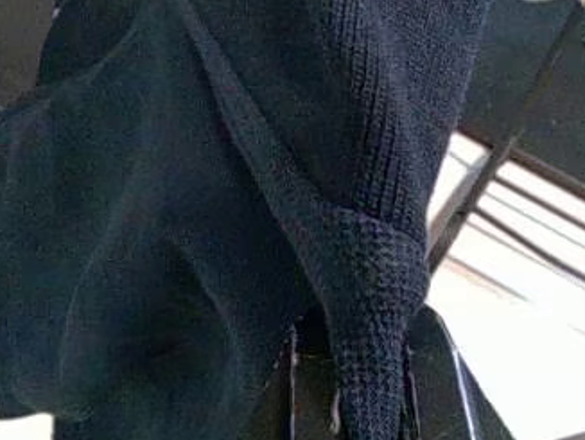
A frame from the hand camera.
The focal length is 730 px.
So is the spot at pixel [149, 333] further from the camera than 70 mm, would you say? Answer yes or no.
Yes
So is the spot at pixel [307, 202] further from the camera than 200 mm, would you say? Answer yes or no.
No
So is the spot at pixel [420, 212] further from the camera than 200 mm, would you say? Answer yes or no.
No
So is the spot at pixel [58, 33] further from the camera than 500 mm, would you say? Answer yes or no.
No
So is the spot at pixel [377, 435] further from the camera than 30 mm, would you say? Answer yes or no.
Yes
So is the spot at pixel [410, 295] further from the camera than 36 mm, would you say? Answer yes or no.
Yes
